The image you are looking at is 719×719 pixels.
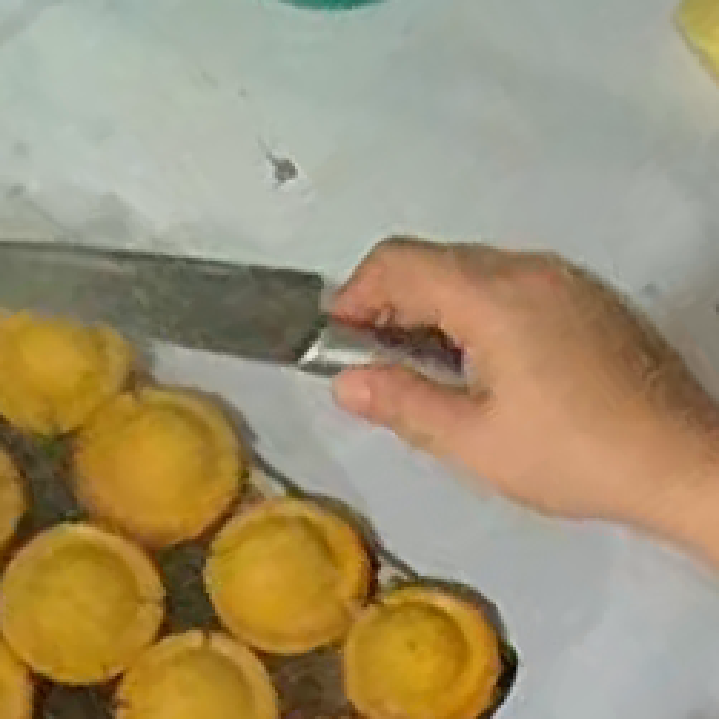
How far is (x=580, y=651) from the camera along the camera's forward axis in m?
0.693

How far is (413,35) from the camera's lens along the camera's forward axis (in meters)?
0.812

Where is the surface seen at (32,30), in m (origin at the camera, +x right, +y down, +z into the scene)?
(-0.157, -0.157, 0.781)

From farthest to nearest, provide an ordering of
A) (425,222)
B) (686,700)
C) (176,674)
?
(425,222), (686,700), (176,674)

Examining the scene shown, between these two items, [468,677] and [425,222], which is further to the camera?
[425,222]

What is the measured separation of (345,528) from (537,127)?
251 mm

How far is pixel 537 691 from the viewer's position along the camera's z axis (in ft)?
2.262

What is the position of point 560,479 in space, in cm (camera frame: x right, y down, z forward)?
(6.5, 3.9, 51.9)

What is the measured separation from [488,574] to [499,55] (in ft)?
0.884

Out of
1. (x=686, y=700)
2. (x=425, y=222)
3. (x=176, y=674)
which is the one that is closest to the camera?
(x=176, y=674)

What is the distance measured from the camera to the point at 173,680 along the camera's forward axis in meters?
0.621

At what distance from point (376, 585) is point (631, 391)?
19.3cm

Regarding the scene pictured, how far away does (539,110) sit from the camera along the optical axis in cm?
80.1

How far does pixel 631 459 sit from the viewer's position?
0.504 metres

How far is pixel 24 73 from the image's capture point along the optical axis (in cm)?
77.4

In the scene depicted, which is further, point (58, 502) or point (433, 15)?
point (433, 15)

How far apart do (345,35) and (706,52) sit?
0.177 metres

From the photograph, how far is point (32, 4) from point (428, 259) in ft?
1.084

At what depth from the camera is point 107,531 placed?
63.8 centimetres

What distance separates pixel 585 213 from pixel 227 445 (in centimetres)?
21.5

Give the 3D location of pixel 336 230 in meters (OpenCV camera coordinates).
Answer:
(-0.011, -0.059, 0.751)

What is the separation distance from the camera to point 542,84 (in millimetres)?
807

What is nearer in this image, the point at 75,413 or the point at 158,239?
the point at 75,413
